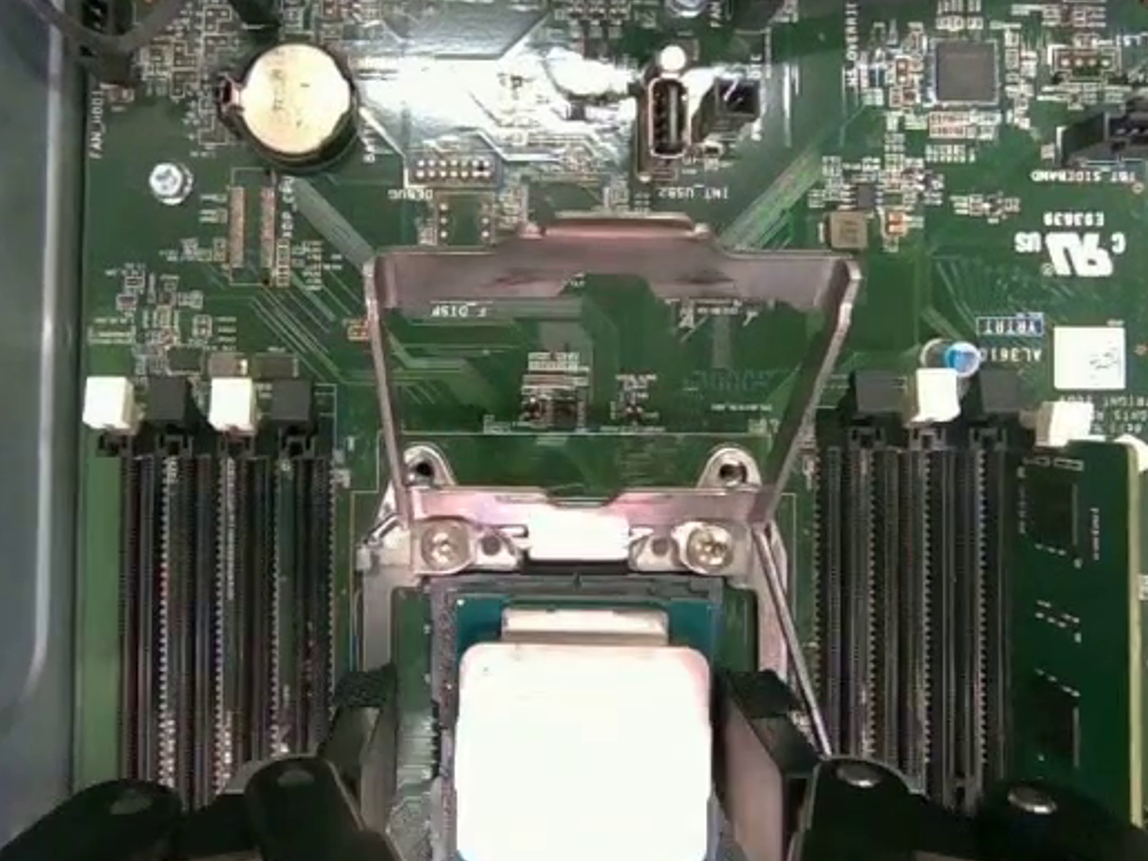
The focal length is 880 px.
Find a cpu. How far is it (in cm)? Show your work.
Location: (585, 759)
Edge pixels: (453, 746), (712, 746)
Span in pixels = 712 − 453 = 259 px
Physical span ≈ 4.2 cm
Distance = focal length × physical span ÷ span in pixels = 880 × 4.2 ÷ 259 = 14.3 cm
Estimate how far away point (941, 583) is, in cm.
15.7
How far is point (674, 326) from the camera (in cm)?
16.2
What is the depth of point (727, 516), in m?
0.16
